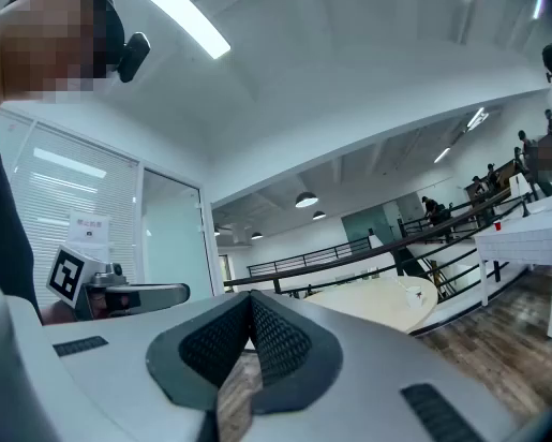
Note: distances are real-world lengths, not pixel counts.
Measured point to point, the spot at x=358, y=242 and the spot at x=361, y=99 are 20 feet apart.
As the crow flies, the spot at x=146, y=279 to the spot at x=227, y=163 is 6 feet.
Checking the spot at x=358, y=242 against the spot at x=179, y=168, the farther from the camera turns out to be the spot at x=358, y=242.
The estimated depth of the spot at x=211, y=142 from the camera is 8 feet.
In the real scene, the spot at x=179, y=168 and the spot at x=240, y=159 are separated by 3 feet, point to point.
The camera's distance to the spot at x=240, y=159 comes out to 7 feet.
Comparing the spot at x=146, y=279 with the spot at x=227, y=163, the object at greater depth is the spot at x=227, y=163.
